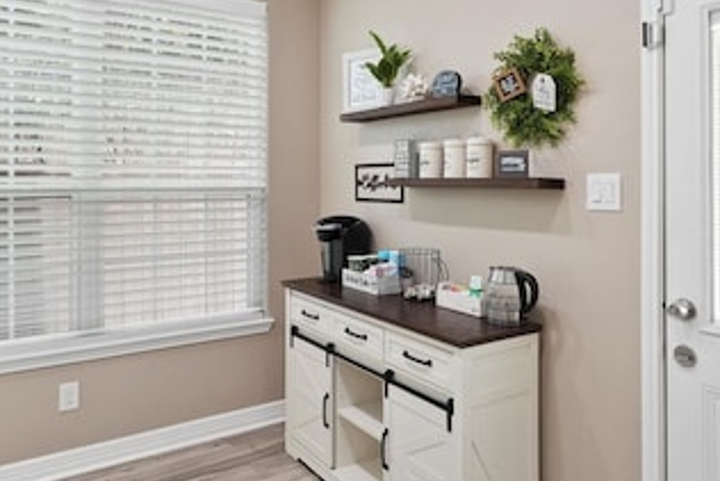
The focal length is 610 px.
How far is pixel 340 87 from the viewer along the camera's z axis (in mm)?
3384

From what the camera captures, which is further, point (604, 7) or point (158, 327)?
point (158, 327)

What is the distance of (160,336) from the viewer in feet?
10.5

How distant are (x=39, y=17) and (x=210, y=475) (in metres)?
2.28

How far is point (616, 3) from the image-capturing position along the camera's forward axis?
6.22ft

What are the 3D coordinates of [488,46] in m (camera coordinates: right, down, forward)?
(0.53, -0.80, 2.41)

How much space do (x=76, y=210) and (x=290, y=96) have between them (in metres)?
1.30

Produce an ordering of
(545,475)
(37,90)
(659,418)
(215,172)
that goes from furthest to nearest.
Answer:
1. (215,172)
2. (37,90)
3. (545,475)
4. (659,418)

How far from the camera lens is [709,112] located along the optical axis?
1682 mm

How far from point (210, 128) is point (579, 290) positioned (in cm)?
210

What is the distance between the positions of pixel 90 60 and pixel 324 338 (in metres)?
1.74

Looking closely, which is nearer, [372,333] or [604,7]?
[604,7]

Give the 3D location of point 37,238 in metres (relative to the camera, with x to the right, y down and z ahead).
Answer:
(-1.50, -0.02, 2.89)

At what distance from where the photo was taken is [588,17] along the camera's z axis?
1993 mm

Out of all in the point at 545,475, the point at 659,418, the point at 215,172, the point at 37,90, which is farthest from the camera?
the point at 215,172

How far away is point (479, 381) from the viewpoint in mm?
2088

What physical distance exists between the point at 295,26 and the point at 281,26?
9 cm

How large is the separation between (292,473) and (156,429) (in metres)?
0.76

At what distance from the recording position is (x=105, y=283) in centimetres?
308

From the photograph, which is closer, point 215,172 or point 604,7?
point 604,7

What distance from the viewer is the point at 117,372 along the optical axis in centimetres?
312

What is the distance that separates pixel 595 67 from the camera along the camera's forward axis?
1.98 meters

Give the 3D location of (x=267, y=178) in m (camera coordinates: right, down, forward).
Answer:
(-0.53, -0.37, 3.47)
